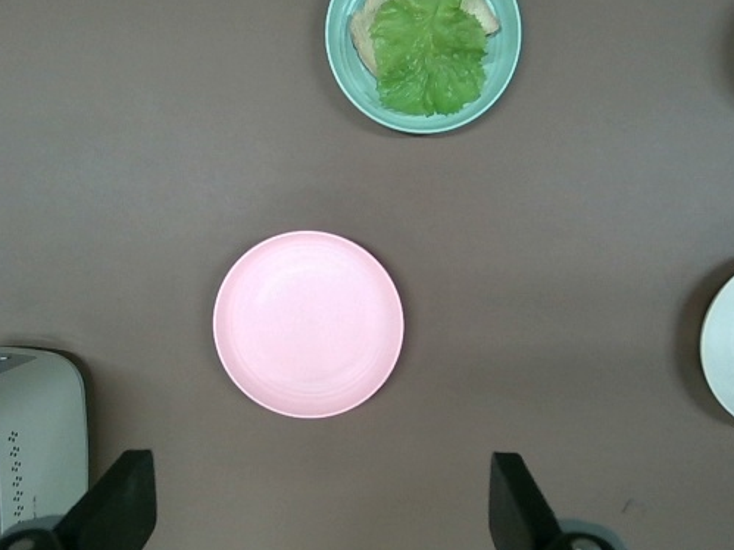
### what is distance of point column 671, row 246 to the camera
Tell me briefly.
It's about 61.9 centimetres away.

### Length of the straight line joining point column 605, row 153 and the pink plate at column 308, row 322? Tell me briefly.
Approximately 36.6 centimetres.

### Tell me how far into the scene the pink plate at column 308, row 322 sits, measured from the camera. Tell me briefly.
Close to 61.6 centimetres.

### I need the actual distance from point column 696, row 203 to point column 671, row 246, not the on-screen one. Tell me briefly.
5.3 centimetres or so.

